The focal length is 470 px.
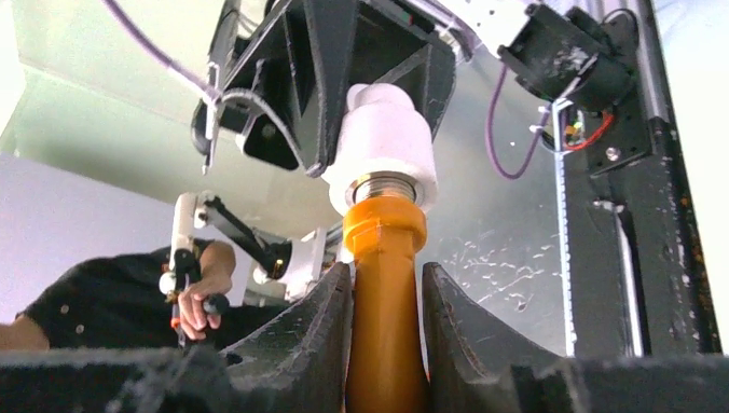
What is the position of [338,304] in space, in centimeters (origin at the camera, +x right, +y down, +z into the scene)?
(-0.6, 2.2, 10.5)

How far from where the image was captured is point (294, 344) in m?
0.082

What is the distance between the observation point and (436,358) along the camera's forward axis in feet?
0.293

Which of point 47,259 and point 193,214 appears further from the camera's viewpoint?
point 47,259

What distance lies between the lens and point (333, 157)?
160 mm

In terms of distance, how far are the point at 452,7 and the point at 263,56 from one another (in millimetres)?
335

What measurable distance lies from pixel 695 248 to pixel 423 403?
1.324 feet

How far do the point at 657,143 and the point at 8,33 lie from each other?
167.6cm

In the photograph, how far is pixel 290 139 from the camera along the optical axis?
191 mm

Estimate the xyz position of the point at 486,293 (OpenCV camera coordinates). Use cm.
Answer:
(16.1, 11.5, 60.0)

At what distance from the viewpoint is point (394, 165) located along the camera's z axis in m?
0.151

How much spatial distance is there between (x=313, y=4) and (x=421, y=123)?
6.0 cm

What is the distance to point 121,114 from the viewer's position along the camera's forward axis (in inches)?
65.82

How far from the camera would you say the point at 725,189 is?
383mm

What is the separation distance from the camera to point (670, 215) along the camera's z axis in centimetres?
41.7

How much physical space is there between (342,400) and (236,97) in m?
0.169

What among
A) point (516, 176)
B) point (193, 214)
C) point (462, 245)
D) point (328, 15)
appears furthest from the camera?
point (193, 214)

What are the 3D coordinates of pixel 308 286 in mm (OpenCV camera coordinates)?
(-122, 177, 1036)

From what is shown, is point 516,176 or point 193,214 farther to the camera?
point 193,214

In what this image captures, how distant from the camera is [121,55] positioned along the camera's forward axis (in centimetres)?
145.6

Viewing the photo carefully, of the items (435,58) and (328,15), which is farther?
(435,58)

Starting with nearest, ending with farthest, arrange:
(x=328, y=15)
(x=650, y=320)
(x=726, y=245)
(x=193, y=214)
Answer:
(x=328, y=15), (x=726, y=245), (x=650, y=320), (x=193, y=214)

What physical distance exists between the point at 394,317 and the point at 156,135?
5.968 ft
